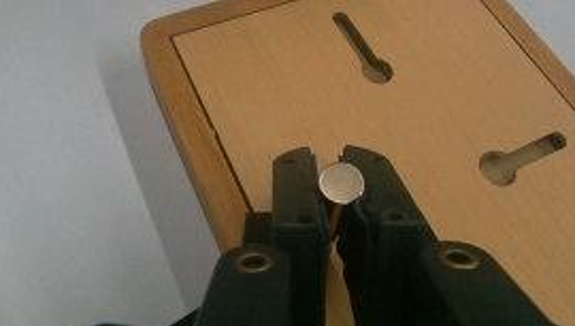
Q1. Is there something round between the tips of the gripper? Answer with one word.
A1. Yes

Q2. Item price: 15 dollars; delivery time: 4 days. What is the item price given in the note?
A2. The item price is 15 dollars.

Q3. What distance is the surface at (243, 316) from the camera at in centimetres? Leave out the unit.
A3. 5.8

Q4. Compare the depth of the board @ (475, 90) and the surface at (463, 310); which is closer to the camera?
A4. surface at (463, 310)

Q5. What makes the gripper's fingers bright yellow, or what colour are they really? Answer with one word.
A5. Black

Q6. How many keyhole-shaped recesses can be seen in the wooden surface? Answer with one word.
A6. Two

Q7. Camera-to-surface at (571, 30) range in centimetres? Leave out the unit.
A7. 32.5

